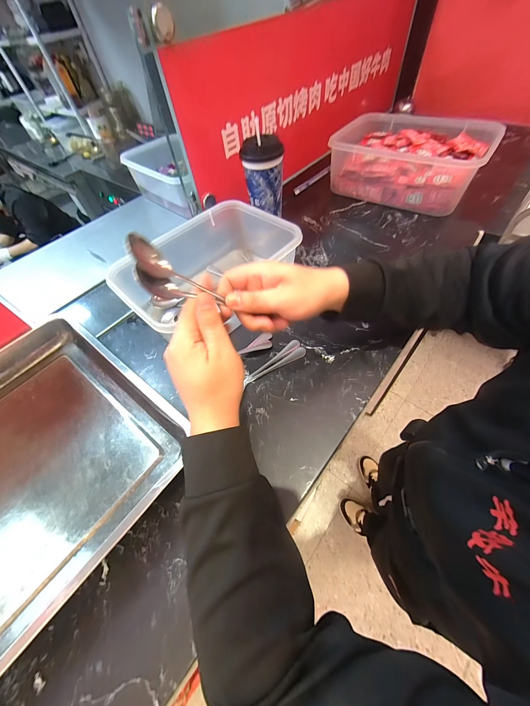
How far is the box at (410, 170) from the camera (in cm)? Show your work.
Edge pixels: (328, 142), (493, 153)
Physical span ≈ 42.6 cm
Span in the image = √((493 - 328)² + (153 - 142)²) = 165 px
Focal length ≈ 260 px
Distance = focal length × physical span / span in the image = 260 × 42.6 / 165 = 67.1 cm
